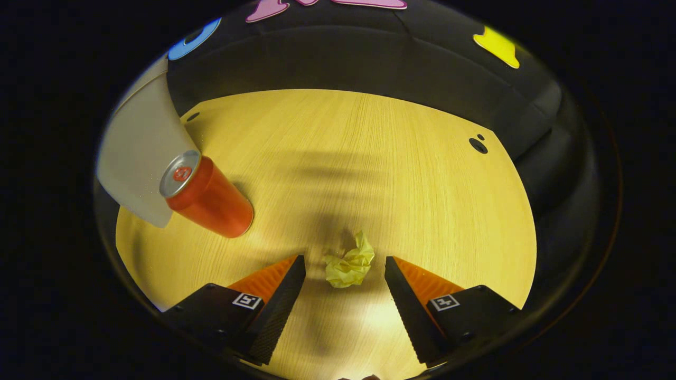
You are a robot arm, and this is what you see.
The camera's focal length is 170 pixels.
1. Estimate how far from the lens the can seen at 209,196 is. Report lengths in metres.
0.10
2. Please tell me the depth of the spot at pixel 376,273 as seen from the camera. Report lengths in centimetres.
15
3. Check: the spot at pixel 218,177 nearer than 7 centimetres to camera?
no
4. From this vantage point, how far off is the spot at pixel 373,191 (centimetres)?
20
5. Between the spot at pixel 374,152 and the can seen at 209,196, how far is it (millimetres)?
208
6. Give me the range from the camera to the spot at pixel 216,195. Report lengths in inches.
4
